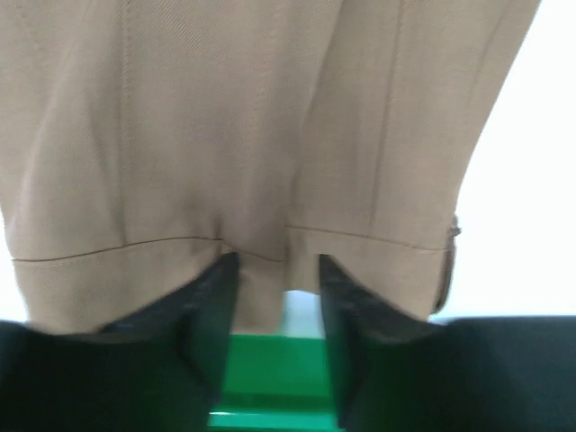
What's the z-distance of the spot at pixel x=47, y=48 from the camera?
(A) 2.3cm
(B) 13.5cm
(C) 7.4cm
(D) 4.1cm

(B)

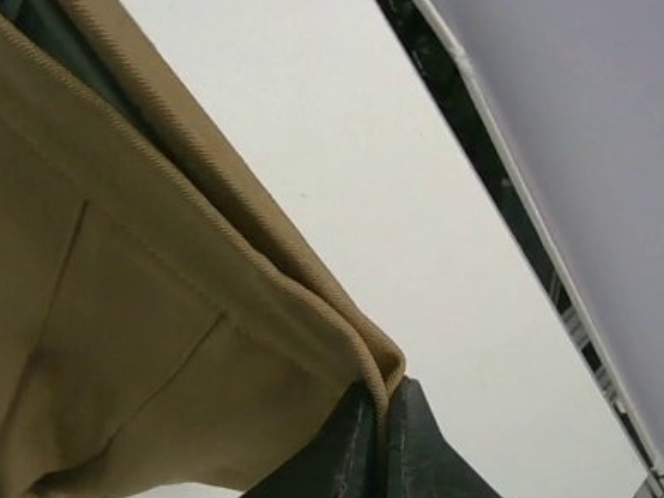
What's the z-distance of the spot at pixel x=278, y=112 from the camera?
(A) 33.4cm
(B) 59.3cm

(B)

